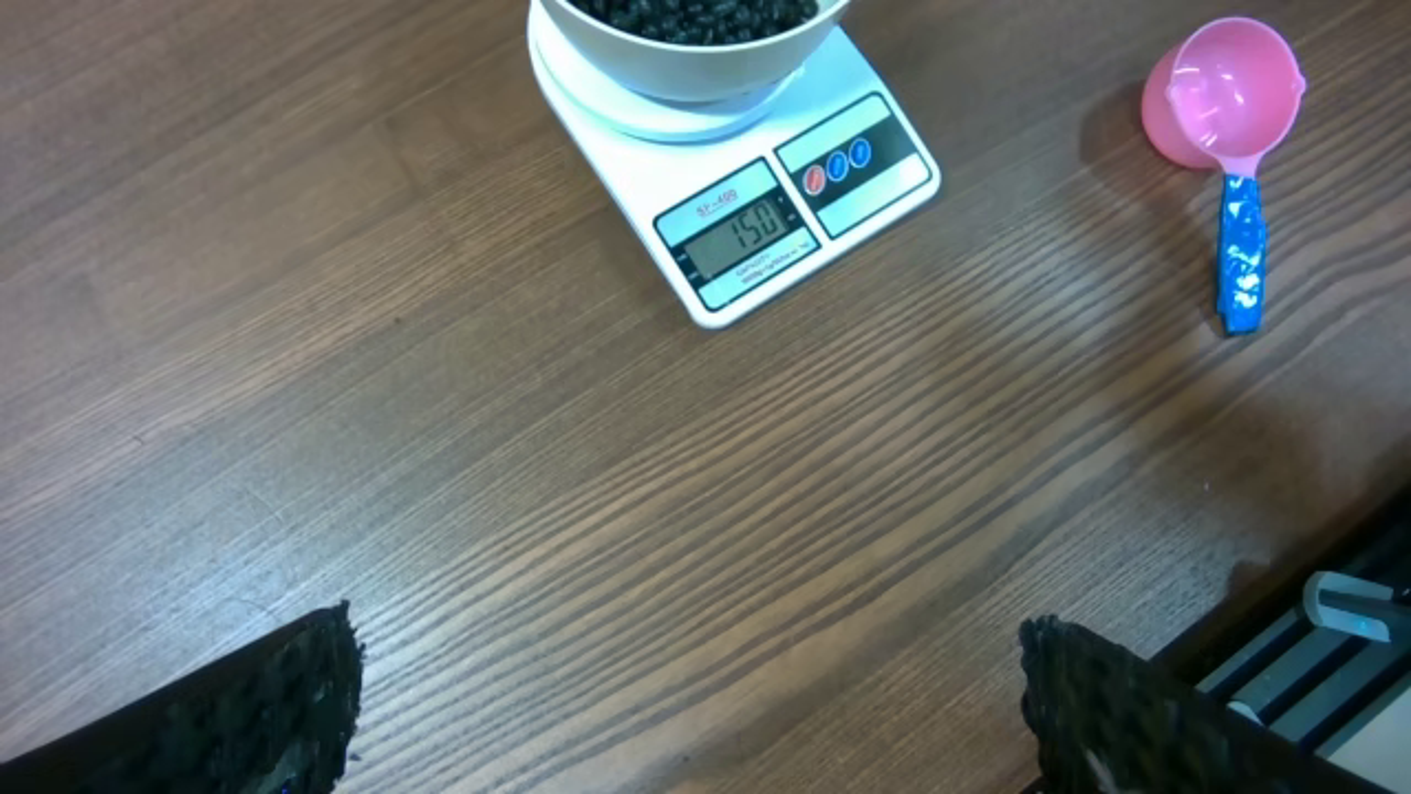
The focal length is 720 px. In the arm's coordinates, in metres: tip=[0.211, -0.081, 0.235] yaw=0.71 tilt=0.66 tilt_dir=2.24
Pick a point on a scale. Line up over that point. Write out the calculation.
Scale: pixel (757, 179)
Going straight down, the gripper lands at: (687, 576)
Error right in the picture ≈ 0.032 m
Error up in the picture ≈ 0.192 m
Picture right, in the arm's axes = (cos(yaw), sin(yaw)) = (cos(0.71), sin(0.71)) = (0.758, 0.652)
Picture up, in the arm's axes = (-sin(yaw), cos(yaw)) = (-0.652, 0.758)
Move = error right × picture right + error up × picture up = 0.032 × (0.758, 0.652) + 0.192 × (-0.652, 0.758) = (-0.101, 0.166) m
Goal = tip + move = (0.211, -0.081) + (-0.101, 0.166) = (0.110, 0.085) m
Distance to move = √((-0.101)² + 0.166²) = 0.194 m
Lined up to begin with (within 0.02 m)? 0.194 ≥ 0.02, so no
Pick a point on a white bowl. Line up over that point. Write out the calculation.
White bowl: pixel (684, 73)
Going straight down, the gripper lands at: (687, 576)
Error right in the picture ≈ -0.005 m
Error up in the picture ≈ 0.205 m
Picture right, in the arm's axes = (cos(yaw), sin(yaw)) = (cos(0.71), sin(0.71)) = (0.758, 0.652)
Picture up, in the arm's axes = (-sin(yaw), cos(yaw)) = (-0.652, 0.758)
Move = error right × picture right + error up × picture up = -0.005 × (0.758, 0.652) + 0.205 × (-0.652, 0.758) = (-0.137, 0.152) m
Goal = tip + move = (0.211, -0.081) + (-0.137, 0.152) = (0.074, 0.071) m
Distance to move = √((-0.137)² + 0.152²) = 0.205 m
Lined up to begin with (within 0.02 m)? 0.205 ≥ 0.02, so no
